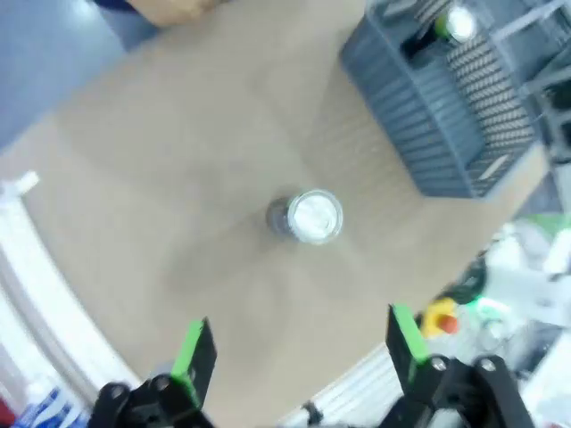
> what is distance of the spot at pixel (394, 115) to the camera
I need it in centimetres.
43.6
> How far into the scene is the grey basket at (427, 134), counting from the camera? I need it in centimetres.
39.7
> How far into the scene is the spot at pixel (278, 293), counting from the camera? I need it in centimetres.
45.5
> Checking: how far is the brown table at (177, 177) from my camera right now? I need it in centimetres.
41.3
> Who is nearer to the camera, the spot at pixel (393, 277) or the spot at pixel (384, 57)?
spot at pixel (384, 57)
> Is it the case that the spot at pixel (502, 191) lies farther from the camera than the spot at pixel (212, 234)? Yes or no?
yes
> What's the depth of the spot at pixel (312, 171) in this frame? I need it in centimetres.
46.0
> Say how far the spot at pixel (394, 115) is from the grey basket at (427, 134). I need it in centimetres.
6.3
